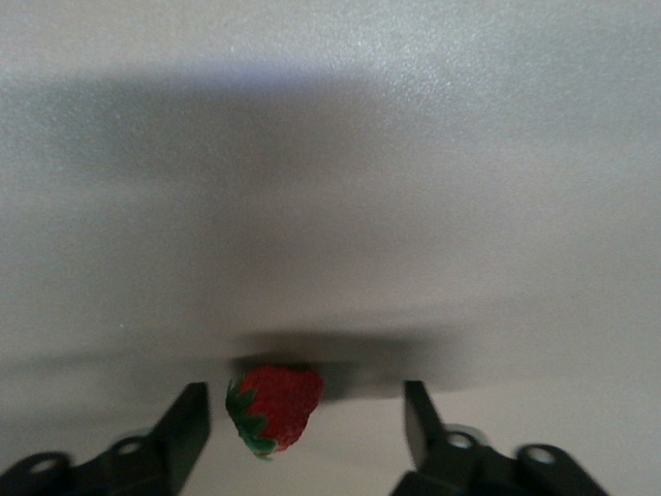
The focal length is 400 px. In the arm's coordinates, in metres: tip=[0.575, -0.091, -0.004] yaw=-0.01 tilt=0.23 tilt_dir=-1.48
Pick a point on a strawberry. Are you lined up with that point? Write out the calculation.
Strawberry: pixel (270, 405)
Spot straight below the gripper: (306, 395)
Gap right in the image ≈ -0.012 m
Gap up in the image ≈ 0.012 m, ignoring height (the point only appears below the landing spot because of the viewpoint)
Image right, in the arm's axes = (cos(yaw), sin(yaw)) = (cos(-0.01), sin(-0.01)) = (1.000, -0.010)
Image up, in the arm's axes = (-sin(yaw), cos(yaw)) = (0.010, 1.000)
Move = gap right × image right + gap up × image up = -0.012 × (1.000, -0.010) + 0.012 × (0.010, 1.000) = (-0.012, 0.012) m
Target = tip + move = (0.575, -0.091) + (-0.012, 0.012) = (0.563, -0.079) m
Length of the move = √((-0.012)² + 0.012²) = 0.017 m
Lined up (within 0.02 m)? 0.017 < 0.02, so yes
